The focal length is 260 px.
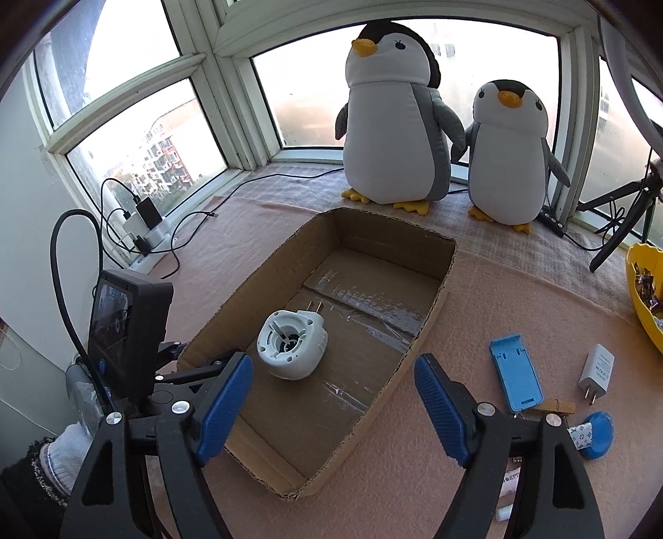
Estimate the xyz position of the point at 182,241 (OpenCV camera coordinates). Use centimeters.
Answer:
(-32.1, -10.0, 47.4)

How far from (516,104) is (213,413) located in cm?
37.7

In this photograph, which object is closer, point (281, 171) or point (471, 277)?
point (471, 277)

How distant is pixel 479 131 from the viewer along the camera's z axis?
0.815ft

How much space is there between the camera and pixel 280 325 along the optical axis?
22.3cm

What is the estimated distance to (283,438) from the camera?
20.3 cm

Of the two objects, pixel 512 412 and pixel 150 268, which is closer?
pixel 512 412

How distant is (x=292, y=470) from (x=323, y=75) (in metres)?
0.627

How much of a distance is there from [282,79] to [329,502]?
2.369 ft

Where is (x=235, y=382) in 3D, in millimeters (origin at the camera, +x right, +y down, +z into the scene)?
(-38, 37, 90)

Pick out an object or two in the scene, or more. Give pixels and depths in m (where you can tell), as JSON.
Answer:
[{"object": "wooden clothespin", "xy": [555, 406]}, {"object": "blue phone stand", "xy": [516, 373], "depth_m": 0.182}, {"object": "blue round cap", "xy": [598, 433]}, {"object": "power strip", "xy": [149, 231], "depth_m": 0.437}, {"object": "white USB charger", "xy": [597, 368]}]

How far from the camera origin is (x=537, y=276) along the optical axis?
24.5 cm

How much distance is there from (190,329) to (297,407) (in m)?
0.197

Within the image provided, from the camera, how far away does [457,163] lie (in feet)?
1.319

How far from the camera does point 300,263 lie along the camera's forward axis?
301 millimetres

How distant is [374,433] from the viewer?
0.194m

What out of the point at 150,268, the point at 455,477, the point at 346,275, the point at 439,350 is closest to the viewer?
the point at 455,477

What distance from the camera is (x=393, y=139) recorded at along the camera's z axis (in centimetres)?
30.4
